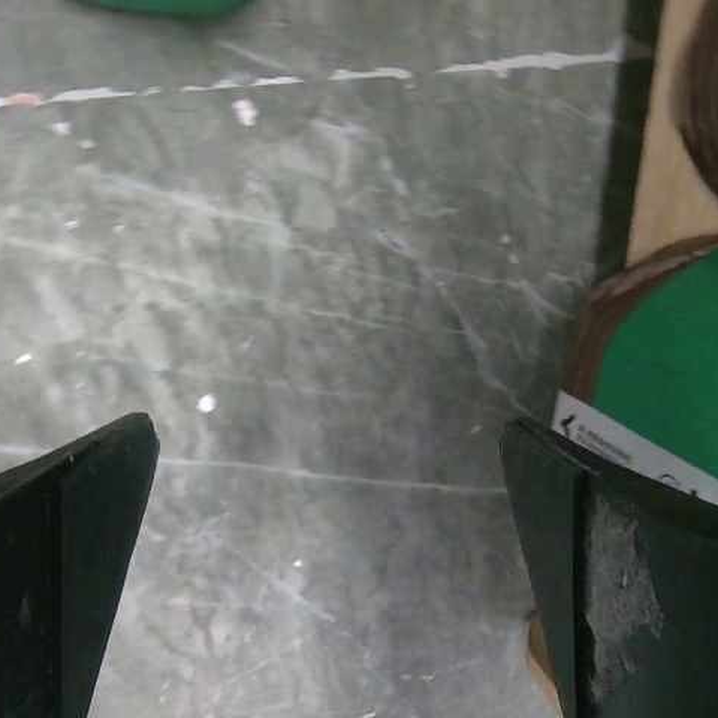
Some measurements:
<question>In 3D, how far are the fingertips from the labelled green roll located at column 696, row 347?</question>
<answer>9.6 cm</answer>
